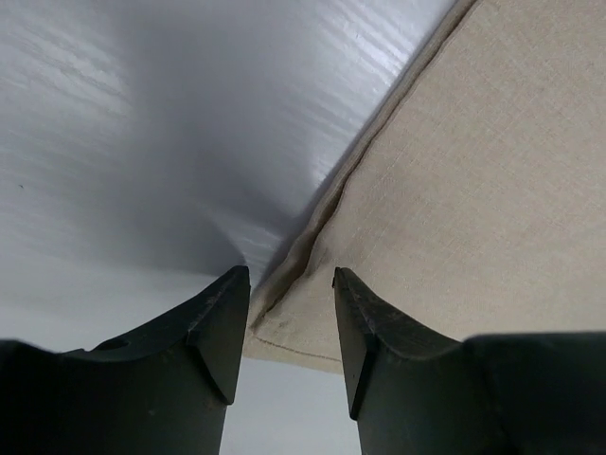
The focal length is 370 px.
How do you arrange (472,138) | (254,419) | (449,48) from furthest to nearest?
(254,419) > (472,138) > (449,48)

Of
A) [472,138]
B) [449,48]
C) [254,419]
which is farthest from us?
[254,419]

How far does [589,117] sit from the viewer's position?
144 millimetres

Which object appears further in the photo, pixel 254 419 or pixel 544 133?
pixel 254 419

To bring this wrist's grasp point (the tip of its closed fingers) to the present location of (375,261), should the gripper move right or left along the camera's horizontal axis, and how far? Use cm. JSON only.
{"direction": "right", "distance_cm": 3.7}

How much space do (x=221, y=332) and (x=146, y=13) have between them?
0.08m

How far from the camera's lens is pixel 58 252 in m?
0.13

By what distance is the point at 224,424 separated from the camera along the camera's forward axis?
10.1cm

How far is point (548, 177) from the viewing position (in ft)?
0.52

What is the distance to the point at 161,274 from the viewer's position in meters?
0.14

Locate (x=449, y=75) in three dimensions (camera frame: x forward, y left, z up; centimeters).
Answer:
(12.1, -4.7, 5.2)

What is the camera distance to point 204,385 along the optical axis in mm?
83

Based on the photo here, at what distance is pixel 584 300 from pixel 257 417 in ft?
0.70

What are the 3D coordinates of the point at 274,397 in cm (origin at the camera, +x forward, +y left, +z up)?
(21.2, 1.8, -9.4)

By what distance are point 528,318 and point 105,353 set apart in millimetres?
235

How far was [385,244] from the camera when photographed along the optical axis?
6.29 inches

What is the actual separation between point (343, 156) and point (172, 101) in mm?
58

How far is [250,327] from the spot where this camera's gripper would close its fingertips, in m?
0.04

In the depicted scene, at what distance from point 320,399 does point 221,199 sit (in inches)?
6.06

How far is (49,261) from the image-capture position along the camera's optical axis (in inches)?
5.03

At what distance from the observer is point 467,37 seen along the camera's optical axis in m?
0.12

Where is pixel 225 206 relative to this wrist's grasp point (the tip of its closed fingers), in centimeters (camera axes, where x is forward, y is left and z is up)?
(-1.9, 2.2, 2.6)

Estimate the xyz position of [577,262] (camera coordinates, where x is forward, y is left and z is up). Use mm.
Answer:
(201, -149, -16)

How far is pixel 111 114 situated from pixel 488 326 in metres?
0.22

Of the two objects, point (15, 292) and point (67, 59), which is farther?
point (15, 292)

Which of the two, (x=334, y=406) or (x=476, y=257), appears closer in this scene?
(x=476, y=257)

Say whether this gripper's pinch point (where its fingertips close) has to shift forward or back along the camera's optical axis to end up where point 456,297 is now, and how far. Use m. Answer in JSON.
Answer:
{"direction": "forward", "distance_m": 0.045}
